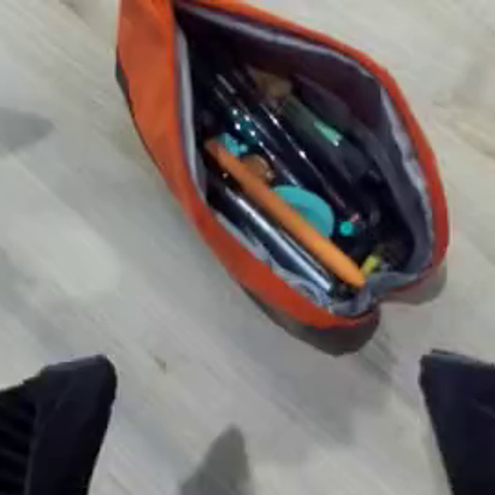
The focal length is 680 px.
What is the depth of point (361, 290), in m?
0.325
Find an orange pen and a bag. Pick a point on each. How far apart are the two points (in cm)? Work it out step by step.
Orange pen: pixel (318, 246), depth ≈ 32.9 cm
Bag: pixel (342, 89), depth ≈ 32.1 cm
Gap across the image ≈ 7.5 cm
Depth gap = 32.9 - 32.1 = 0.8 cm
Straight-line distance = √(gap across the image² + depth gap²) = √(7.5² + 0.8²) = 7.5 cm
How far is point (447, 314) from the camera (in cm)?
36.7
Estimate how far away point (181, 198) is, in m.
0.313
